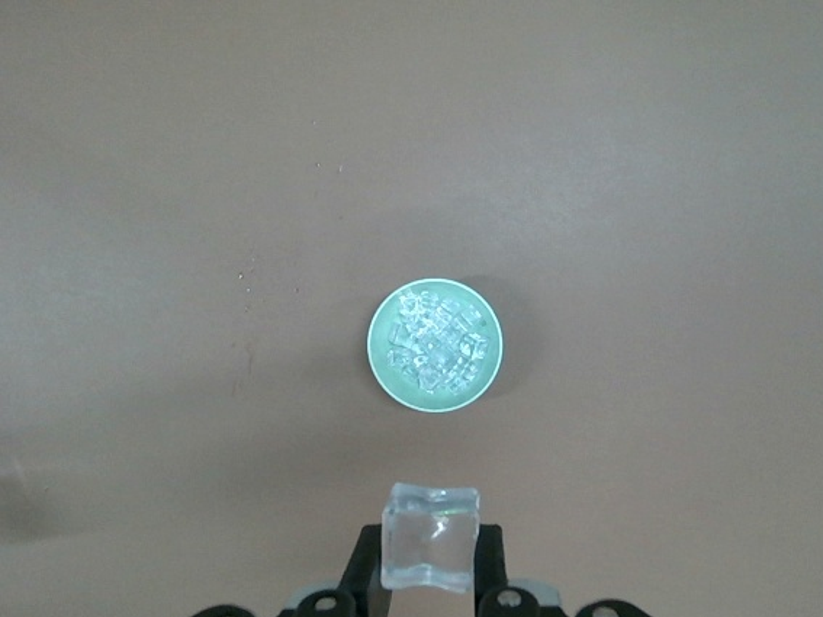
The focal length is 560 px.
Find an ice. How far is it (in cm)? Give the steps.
Position in the image: (430, 529)
Opposite edges: (427, 586), (431, 488)
Size in pixels = √((431 − 427)² + (586 − 488)²) = 98 px
Physical size ≈ 2.6 cm
Depth = focal length × physical size / size in pixels = 560 × 2.6 / 98 = 14.9 cm
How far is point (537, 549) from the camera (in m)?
0.651
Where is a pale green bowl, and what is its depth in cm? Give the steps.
Position in the image: (408, 392)
Opposite edges: (367, 345), (502, 345)
Size in pixels = 502 − 367 = 135 px
Physical size ≈ 13.9 cm
Depth = focal length × physical size / size in pixels = 560 × 13.9 / 135 = 57.7 cm
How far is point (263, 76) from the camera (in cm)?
57.2
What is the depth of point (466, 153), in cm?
58.5
